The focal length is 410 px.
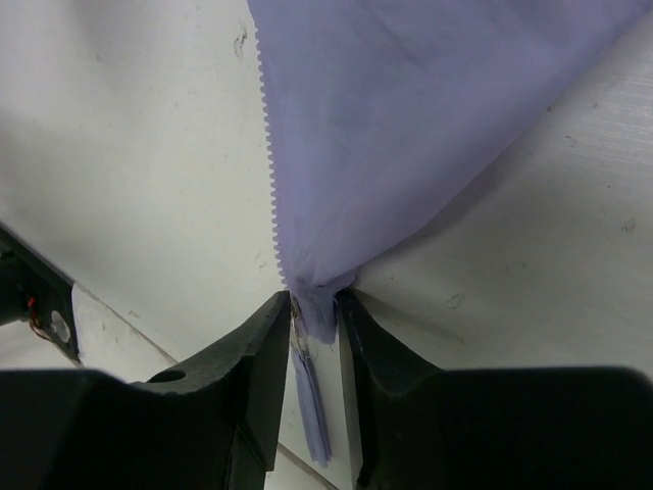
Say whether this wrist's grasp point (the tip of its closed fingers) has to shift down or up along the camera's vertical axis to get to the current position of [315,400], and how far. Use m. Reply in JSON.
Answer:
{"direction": "down", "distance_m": 0.046}

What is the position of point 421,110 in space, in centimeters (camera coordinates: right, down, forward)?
(2.6, -3.8, 11.1)

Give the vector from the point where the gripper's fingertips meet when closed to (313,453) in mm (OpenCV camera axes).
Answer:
(-2, 75, 34)

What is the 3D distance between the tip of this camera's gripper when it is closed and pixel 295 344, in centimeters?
3.2

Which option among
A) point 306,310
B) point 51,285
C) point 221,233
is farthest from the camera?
point 51,285

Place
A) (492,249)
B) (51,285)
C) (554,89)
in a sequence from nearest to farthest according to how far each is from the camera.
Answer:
(554,89), (492,249), (51,285)

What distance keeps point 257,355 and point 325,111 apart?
8.1cm

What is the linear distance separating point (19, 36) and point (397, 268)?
0.957 ft

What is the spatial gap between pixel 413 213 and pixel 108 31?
0.597 feet

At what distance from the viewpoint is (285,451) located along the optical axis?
0.20 m

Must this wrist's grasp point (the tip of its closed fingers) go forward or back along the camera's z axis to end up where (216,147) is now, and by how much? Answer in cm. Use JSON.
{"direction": "forward", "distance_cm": 2.2}

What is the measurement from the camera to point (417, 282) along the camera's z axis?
13.0cm

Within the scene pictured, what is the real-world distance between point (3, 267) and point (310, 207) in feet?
1.15

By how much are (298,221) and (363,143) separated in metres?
0.04

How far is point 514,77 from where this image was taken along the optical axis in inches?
3.72

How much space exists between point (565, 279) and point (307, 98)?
0.312 feet

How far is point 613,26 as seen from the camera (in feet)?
0.27

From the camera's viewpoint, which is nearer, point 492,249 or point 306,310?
point 492,249

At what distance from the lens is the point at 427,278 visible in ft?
0.42

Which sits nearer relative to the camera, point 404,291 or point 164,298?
point 404,291

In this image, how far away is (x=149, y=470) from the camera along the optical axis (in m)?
0.04

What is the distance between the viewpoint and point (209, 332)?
0.21 m

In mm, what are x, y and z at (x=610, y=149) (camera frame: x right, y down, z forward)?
(64, -22, 91)

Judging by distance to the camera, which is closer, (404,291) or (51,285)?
(404,291)

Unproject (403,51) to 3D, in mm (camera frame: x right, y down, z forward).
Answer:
(21, -54, 111)

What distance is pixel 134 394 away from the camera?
4.0 cm

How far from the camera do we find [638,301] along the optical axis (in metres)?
0.10
